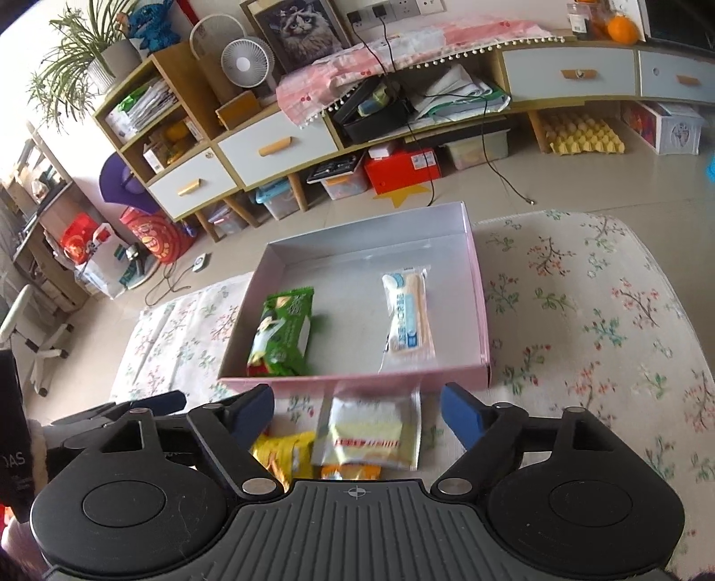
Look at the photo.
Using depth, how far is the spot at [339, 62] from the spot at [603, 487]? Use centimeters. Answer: 104.8 cm
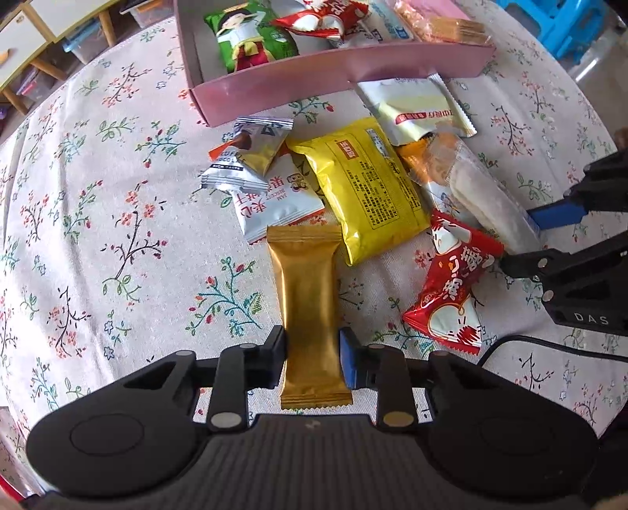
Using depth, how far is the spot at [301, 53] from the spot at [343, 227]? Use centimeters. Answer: 12.7 cm
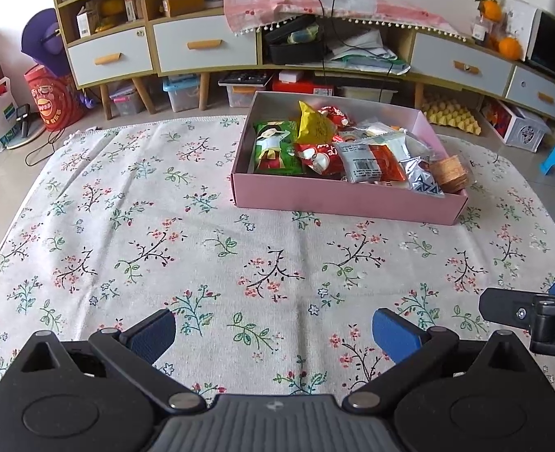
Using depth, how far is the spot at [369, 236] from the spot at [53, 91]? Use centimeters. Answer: 146.1 cm
